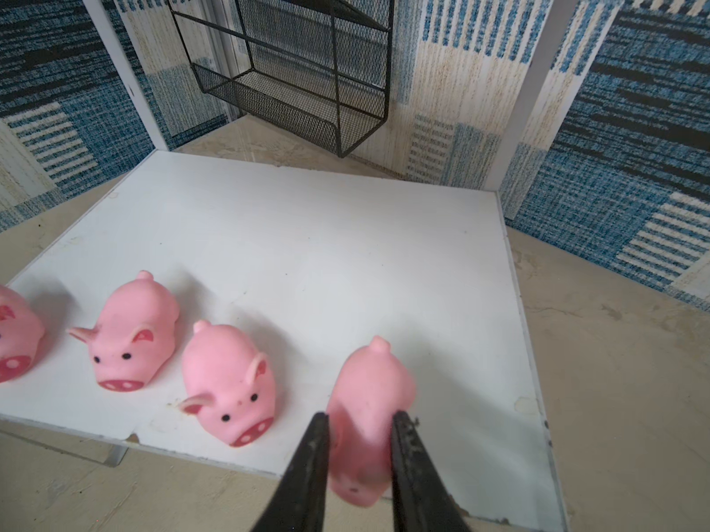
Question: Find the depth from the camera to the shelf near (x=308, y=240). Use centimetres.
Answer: Somewhere near 19.9 cm.

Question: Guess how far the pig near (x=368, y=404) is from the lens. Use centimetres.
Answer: The pig near (x=368, y=404) sits about 9.2 cm away.

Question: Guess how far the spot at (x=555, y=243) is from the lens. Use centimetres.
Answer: Maybe 45.4 cm.

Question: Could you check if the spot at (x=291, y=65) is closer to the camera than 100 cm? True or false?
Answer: True

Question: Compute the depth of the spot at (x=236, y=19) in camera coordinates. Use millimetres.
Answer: Looks like 550 mm.

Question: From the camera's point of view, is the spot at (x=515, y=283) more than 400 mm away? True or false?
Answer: False

